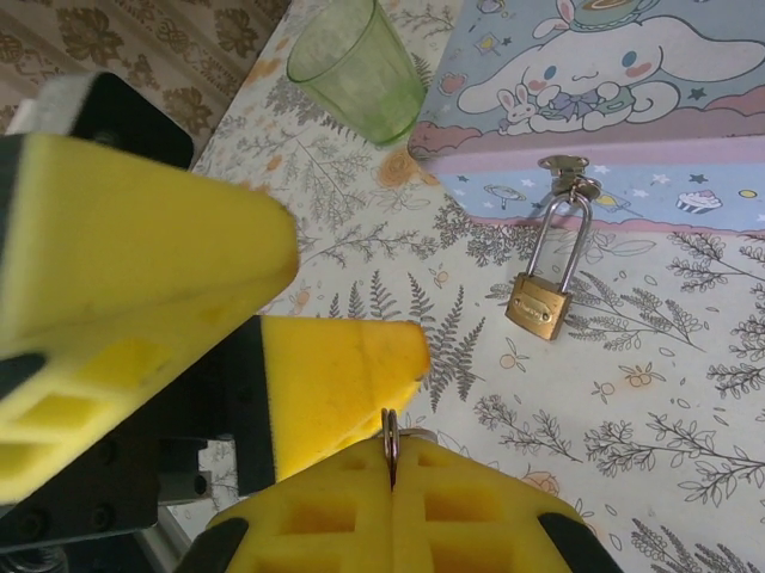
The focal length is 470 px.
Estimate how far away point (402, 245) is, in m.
0.335
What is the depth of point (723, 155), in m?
0.169
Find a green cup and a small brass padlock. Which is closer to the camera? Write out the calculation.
Green cup: at (349, 60), depth ~ 30.7 cm
Small brass padlock: at (538, 307), depth ~ 23.7 cm
Comparison: 23.7 < 30.7
Answer: small brass padlock
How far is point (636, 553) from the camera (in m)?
0.188
